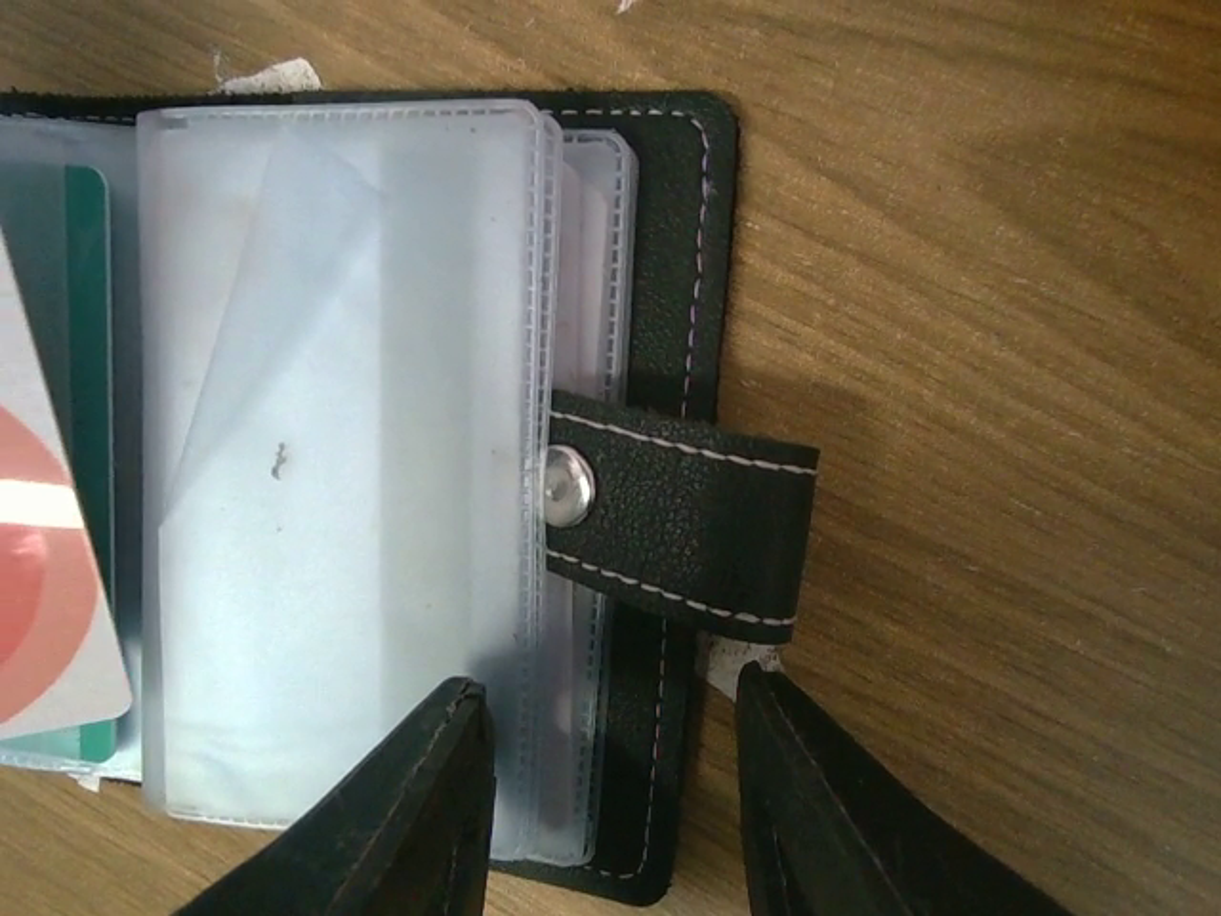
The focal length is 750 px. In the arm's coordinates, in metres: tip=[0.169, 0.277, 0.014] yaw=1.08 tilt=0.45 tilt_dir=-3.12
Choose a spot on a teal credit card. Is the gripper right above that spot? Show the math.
Teal credit card: at (52, 205)
Spot straight below the gripper: (618, 715)
Offset right in the picture ≈ -0.075 m
Offset up in the picture ≈ 0.069 m
Picture right, in the arm's axes = (cos(yaw), sin(yaw)) = (cos(1.08), sin(1.08)) = (0.471, 0.882)
Picture up, in the arm's axes = (-sin(yaw), cos(yaw)) = (-0.882, 0.471)
Move = offset right * picture right + offset up * picture up = -0.075 * (0.471, 0.882) + 0.069 * (-0.882, 0.471) = (-0.096, -0.034) m
Goal = tip + move = (0.169, 0.277) + (-0.096, -0.034) = (0.073, 0.243) m
Length of the move = sqrt((-0.096)^2 + (-0.034)^2) = 0.102 m
Lined up (within 0.02 m)? 0.102 >= 0.02, so no
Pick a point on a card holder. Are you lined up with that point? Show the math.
Card holder: at (680, 134)
Spot straight below the gripper: (618, 715)
Offset right in the picture ≈ 0.009 m
Offset up in the picture ≈ 0.073 m
Picture right, in the arm's axes = (cos(yaw), sin(yaw)) = (cos(1.08), sin(1.08)) = (0.471, 0.882)
Picture up, in the arm's axes = (-sin(yaw), cos(yaw)) = (-0.882, 0.471)
Move = offset right * picture right + offset up * picture up = 0.009 * (0.471, 0.882) + 0.073 * (-0.882, 0.471) = (-0.060, 0.042) m
Goal = tip + move = (0.169, 0.277) + (-0.060, 0.042) = (0.109, 0.319) m
Length of the move = sqrt((-0.060)^2 + 0.042^2) = 0.073 m
Lined up (within 0.02 m)? 0.073 >= 0.02, so no
